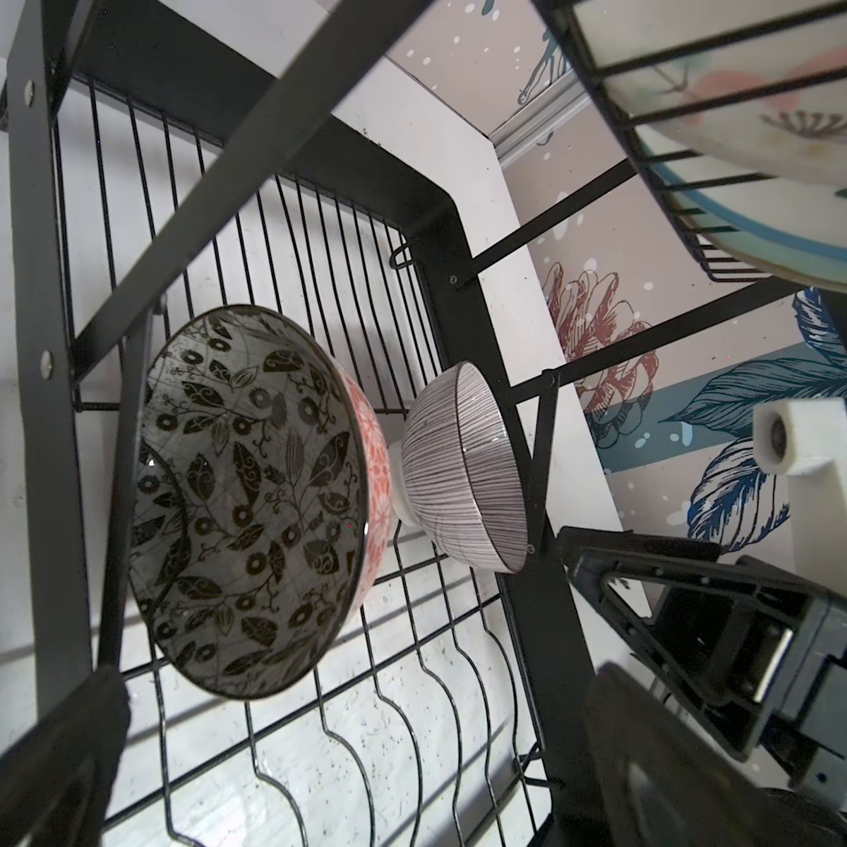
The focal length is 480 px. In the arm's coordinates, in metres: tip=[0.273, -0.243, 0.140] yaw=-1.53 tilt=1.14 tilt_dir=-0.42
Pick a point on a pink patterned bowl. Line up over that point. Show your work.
Pink patterned bowl: at (261, 519)
Where the gripper would land: (107, 689)
Gap right in the picture ≈ 0.036 m
Gap up in the picture ≈ 0.059 m
Picture right, in the arm's axes = (cos(yaw), sin(yaw)) = (cos(-1.53), sin(-1.53)) = (0.041, -0.999)
Picture up, in the arm's axes = (-sin(yaw), cos(yaw)) = (0.999, 0.041)
Move = gap right × picture right + gap up × picture up = 0.036 × (0.041, -0.999) + 0.059 × (0.999, 0.041) = (0.060, -0.034) m
New position = tip + move = (0.273, -0.243) + (0.060, -0.034) = (0.333, -0.277) m
Length of the move = √(0.060² + (-0.034)²) = 0.069 m
Already lined up (within 0.02 m)? 0.069 ≥ 0.02, so no
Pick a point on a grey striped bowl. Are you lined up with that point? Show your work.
Grey striped bowl: at (478, 513)
Where the gripper would land: (107, 689)
Gap right in the picture ≈ 0.123 m
Gap up in the picture ≈ 0.066 m
Picture right, in the arm's axes = (cos(yaw), sin(yaw)) = (cos(-1.53), sin(-1.53)) = (0.041, -0.999)
Picture up, in the arm's axes = (-sin(yaw), cos(yaw)) = (0.999, 0.041)
Move = gap right × picture right + gap up × picture up = 0.123 × (0.041, -0.999) + 0.066 × (0.999, 0.041) = (0.071, -0.120) m
New position = tip + move = (0.273, -0.243) + (0.071, -0.120) = (0.344, -0.363) m
Length of the move = √(0.071² + (-0.120)²) = 0.139 m
Lined up (within 0.02 m)? 0.139 ≥ 0.02, so no
